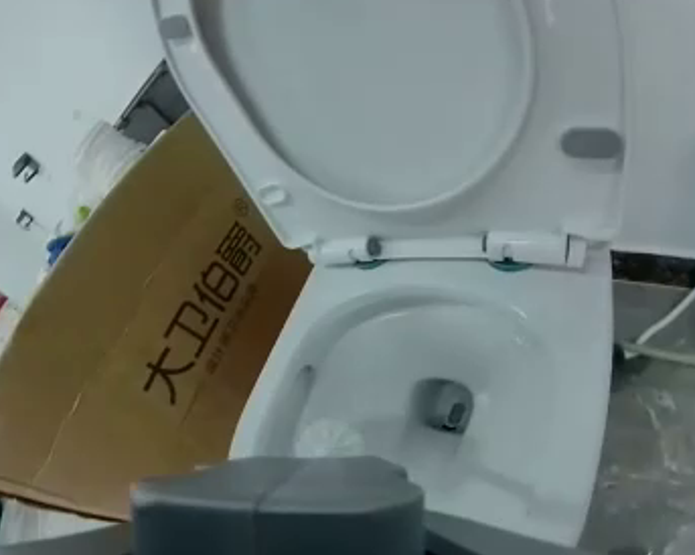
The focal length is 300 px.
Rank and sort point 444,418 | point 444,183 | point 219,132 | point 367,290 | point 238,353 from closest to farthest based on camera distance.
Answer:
point 444,183, point 219,132, point 367,290, point 444,418, point 238,353

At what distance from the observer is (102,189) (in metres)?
0.41

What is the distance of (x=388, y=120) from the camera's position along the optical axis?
25.6 cm

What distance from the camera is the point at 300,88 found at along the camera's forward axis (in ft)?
0.85

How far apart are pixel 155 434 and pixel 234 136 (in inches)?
17.32

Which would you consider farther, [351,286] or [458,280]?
[351,286]

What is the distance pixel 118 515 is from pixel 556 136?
0.68 m

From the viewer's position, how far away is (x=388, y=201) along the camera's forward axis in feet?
1.01

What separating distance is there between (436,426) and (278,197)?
0.41 m

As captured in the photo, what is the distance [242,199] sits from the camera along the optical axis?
1.840 feet

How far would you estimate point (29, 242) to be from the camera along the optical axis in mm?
2084

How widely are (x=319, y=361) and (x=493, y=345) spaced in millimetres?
216

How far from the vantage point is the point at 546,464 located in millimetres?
175

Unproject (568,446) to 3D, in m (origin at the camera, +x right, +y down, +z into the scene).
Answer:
(0.164, 0.110, 0.176)

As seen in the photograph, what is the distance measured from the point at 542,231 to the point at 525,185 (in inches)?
1.87

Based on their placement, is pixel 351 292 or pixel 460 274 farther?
pixel 351 292

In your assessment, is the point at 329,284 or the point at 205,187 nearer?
the point at 329,284

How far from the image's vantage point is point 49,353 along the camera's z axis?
0.28m

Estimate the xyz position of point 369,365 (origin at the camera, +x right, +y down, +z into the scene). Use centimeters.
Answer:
(3.4, 12.4, 42.4)

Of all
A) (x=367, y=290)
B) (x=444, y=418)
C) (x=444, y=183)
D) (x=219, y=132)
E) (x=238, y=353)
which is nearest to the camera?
(x=444, y=183)

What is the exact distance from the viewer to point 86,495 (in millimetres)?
268

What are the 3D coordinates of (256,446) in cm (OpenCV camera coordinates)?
(-9.9, 18.5, 29.1)

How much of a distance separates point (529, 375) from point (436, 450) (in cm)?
20.2
